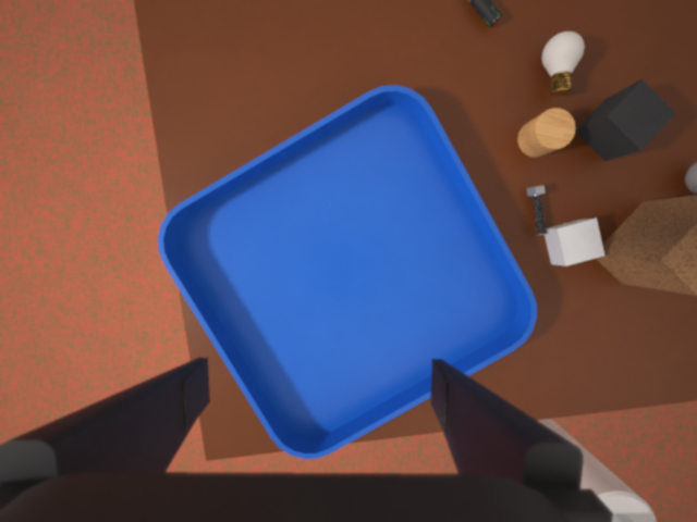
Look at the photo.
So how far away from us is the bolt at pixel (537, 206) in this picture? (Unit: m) About 0.347 m.
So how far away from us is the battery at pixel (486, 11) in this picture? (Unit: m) About 0.332 m.
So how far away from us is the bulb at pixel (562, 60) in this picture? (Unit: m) About 0.320 m.
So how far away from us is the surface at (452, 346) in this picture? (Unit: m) About 0.363 m.
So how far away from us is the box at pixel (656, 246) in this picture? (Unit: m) About 0.296 m.
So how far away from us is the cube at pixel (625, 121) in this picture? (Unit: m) About 0.308 m.
